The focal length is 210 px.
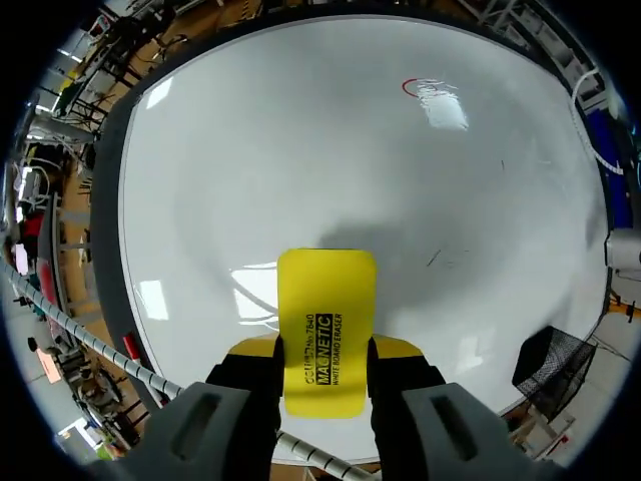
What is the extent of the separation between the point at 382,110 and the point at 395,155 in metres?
0.045

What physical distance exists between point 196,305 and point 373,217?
0.177m

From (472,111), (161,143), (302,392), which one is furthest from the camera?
(161,143)

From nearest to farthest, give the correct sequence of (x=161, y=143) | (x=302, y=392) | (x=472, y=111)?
(x=302, y=392) → (x=472, y=111) → (x=161, y=143)

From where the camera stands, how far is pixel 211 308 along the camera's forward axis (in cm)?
16.7

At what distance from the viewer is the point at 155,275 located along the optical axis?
17.2 cm

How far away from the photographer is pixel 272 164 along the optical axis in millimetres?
159

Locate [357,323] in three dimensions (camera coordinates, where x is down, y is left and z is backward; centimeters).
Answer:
(3.7, -1.5, -9.5)

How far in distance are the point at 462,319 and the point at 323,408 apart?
13.9 cm

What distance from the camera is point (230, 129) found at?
0.161 meters

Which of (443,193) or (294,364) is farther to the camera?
(443,193)

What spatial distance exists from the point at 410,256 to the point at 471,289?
0.069 m

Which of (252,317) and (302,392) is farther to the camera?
(252,317)

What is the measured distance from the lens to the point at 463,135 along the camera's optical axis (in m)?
0.145

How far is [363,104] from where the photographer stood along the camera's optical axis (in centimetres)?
15.2

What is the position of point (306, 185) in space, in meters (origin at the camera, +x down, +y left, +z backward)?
(-0.046, 0.014, -0.158)

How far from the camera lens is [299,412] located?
0.303 ft

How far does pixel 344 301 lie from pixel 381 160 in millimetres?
114

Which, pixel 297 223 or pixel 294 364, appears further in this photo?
pixel 297 223

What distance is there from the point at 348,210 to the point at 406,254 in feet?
0.182

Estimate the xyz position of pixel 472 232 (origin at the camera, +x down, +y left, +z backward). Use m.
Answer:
(-0.011, -0.125, -0.149)

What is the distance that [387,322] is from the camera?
0.514 feet

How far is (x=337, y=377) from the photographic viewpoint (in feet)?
0.305
